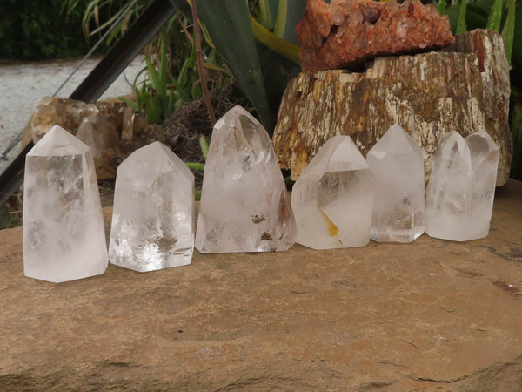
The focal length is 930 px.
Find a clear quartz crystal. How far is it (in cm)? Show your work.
Position in the image: (62, 211)
Edges: (56, 125), (65, 280)
Span in pixels = sqrt((65 - 56)^2 + (280 - 125)^2) = 155 px
True span: about 8.2 cm
Depth = focal length * true span / span in pixels = 930 * 8.2 / 155 = 49.2 cm
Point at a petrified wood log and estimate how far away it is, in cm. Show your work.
Position in the image: (401, 101)
Edges: (276, 125), (509, 84)
Span in pixels = sqrt((509 - 276)^2 + (125 - 84)^2) = 237 px
True span: about 15.6 cm
Depth = focal length * true span / span in pixels = 930 * 15.6 / 237 = 61.2 cm
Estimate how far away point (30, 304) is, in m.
0.478
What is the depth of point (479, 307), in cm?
47.4
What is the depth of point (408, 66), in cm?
60.7
